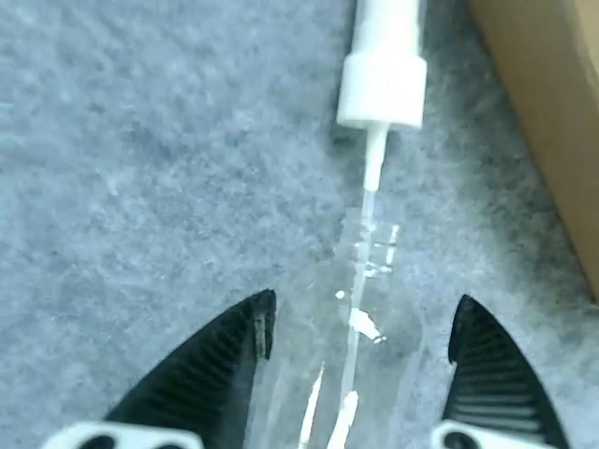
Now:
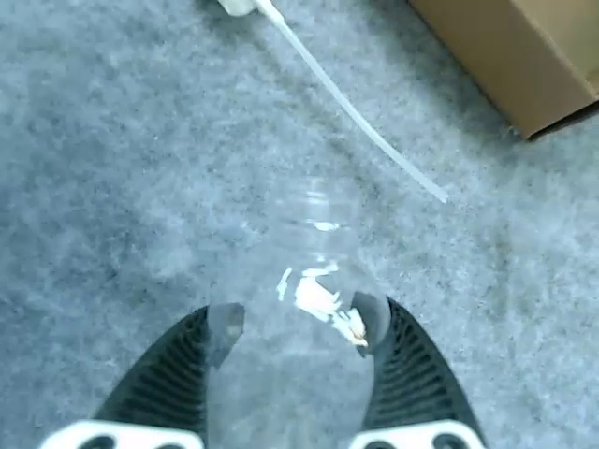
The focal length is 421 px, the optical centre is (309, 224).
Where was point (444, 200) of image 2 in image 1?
hidden
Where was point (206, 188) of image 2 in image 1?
hidden
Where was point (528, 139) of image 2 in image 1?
out of view
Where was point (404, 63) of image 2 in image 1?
[482, 202]
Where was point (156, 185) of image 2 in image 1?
[161, 328]
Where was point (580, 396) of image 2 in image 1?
out of view
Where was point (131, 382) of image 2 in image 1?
on the gripper
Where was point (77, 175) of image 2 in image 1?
[80, 311]
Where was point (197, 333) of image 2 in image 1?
on the gripper
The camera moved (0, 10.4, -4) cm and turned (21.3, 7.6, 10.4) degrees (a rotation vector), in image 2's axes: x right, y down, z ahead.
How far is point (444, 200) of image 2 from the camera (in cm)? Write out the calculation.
Same point in image 1: hidden, so can't triangulate
Estimated depth: about 16.9 cm
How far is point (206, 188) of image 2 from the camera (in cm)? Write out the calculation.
Same point in image 1: hidden, so can't triangulate
Estimated depth: about 15.2 cm
